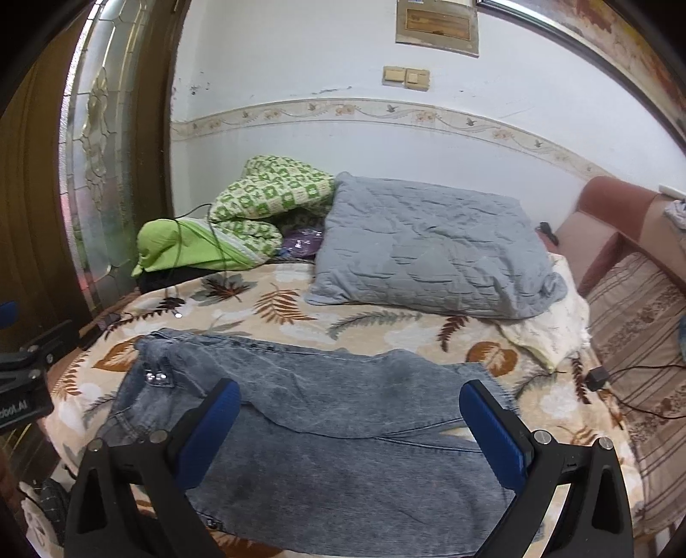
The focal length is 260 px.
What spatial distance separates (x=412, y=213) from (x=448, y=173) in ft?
1.305

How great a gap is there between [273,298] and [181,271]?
0.279 meters

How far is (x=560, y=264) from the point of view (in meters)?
0.570

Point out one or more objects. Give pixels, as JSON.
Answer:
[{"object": "striped sofa", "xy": [643, 343]}]

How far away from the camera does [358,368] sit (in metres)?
0.457

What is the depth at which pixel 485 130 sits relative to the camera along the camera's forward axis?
2.455 ft

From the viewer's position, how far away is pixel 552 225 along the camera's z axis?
0.853 m

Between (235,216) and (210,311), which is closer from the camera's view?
(210,311)

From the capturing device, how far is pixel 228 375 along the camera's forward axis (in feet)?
1.098

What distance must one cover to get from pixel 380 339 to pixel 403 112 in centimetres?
83.5

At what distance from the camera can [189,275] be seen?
0.609 metres

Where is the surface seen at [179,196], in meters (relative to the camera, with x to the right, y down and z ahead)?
(-0.838, -0.526, 1.037)

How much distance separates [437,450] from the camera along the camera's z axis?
12.35 inches

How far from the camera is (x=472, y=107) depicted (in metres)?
0.713

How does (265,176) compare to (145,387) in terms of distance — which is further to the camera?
(265,176)

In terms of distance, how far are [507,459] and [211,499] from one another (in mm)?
315

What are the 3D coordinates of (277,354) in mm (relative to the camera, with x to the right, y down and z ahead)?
(-128, 94, 461)

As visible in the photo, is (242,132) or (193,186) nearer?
(242,132)
